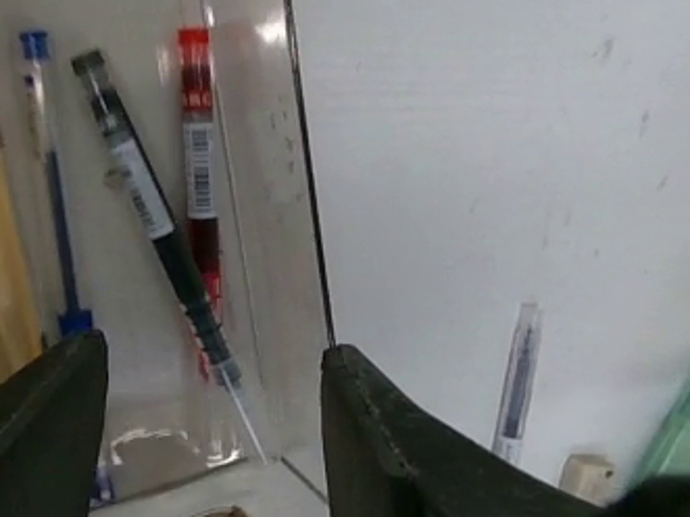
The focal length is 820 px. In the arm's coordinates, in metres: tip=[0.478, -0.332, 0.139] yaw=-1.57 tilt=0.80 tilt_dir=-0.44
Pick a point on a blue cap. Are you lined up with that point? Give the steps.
Blue cap: at (30, 38)
Spot straight below the gripper: (74, 257)
Gap right in the image ≈ -0.012 m
Gap up in the image ≈ 0.065 m
Image right, in the arm's axes = (cos(yaw), sin(yaw)) = (cos(-1.57), sin(-1.57)) = (0.001, -1.000)
Image up, in the arm's axes = (-sin(yaw), cos(yaw)) = (1.000, 0.001)
Move = gap right × image right + gap up × image up = -0.012 × (0.001, -1.000) + 0.065 × (1.000, 0.001) = (0.065, 0.012) m
New position = tip + move = (0.478, -0.332) + (0.065, 0.012) = (0.543, -0.320) m
Distance to move = √(0.065² + 0.012²) = 0.066 m
Lined up (within 0.02 m)? 0.066 ≥ 0.02, so no
